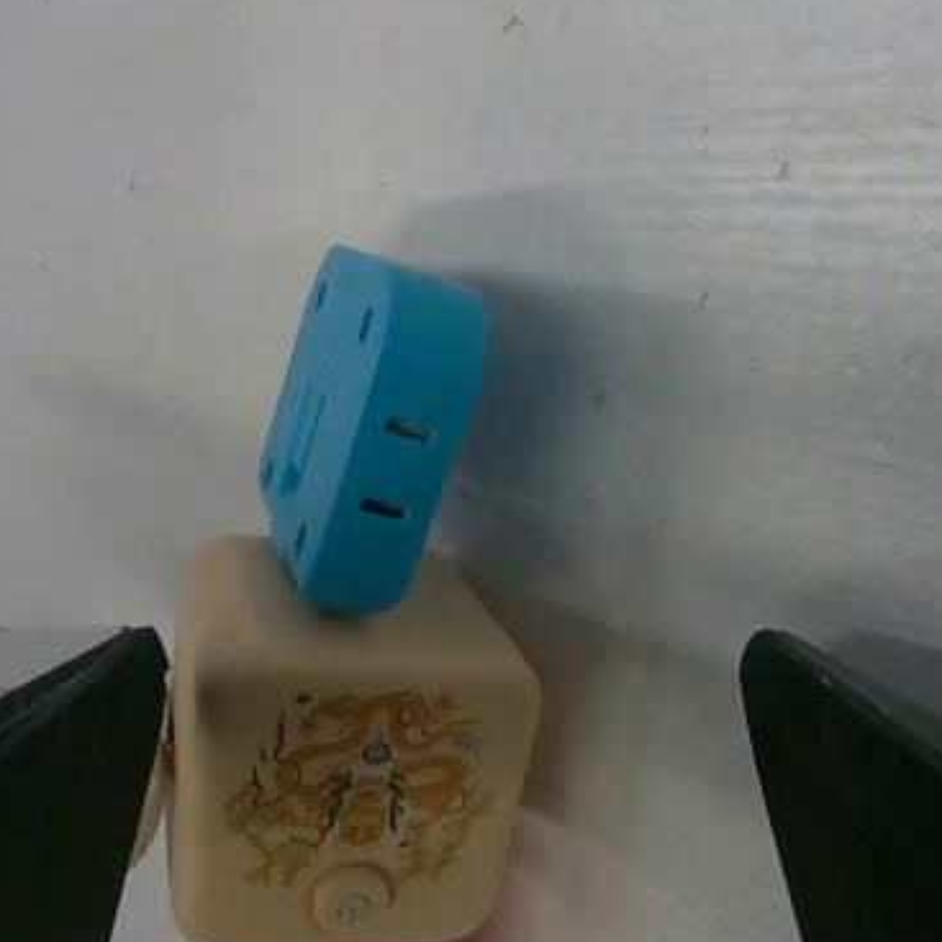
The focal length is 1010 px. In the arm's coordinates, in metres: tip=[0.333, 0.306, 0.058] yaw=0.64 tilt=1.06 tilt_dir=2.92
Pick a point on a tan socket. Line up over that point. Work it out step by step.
Tan socket: at (352, 750)
Where the gripper would land: (647, 611)
Offset right in the picture ≈ -0.015 m
Offset up in the picture ≈ -0.017 m
Picture right, in the arm's axes = (cos(yaw), sin(yaw)) = (cos(0.64), sin(0.64)) = (0.802, 0.597)
Picture up, in the arm's axes = (-sin(yaw), cos(yaw)) = (-0.597, 0.802)
Move = offset right × picture right + offset up × picture up = -0.015 × (0.802, 0.597) + (-0.017) × (-0.597, 0.802) = (-0.002, -0.023) m
Goal = tip + move = (0.333, 0.306) + (-0.002, -0.023) = (0.331, 0.283) m
Length of the move = √((-0.002)² + (-0.023)²) = 0.023 m
Lined up before the move (within 0.02 m)? 0.023 ≥ 0.02, so no
